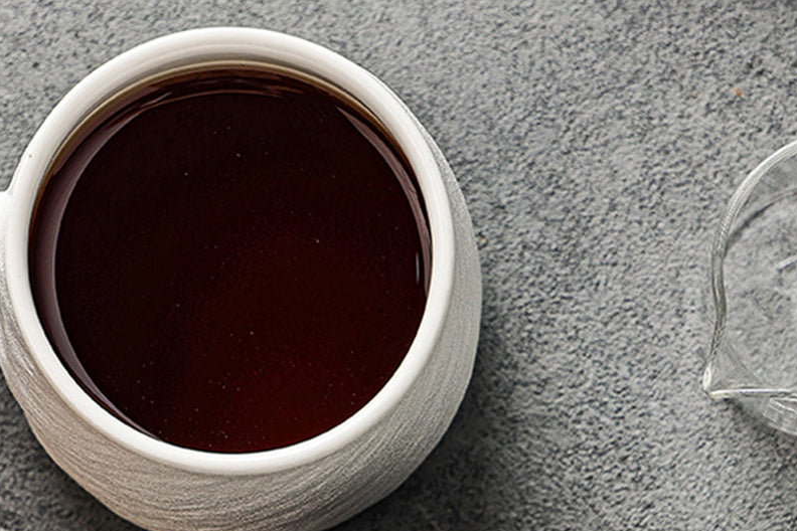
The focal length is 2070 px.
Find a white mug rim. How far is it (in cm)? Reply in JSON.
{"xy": [198, 55], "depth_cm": 37.3}
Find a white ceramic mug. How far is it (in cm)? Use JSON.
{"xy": [107, 440], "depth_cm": 36.8}
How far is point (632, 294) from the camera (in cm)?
44.2
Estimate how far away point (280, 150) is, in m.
0.39
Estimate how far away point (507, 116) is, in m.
0.44
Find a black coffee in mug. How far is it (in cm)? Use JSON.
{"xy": [230, 257], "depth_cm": 38.7}
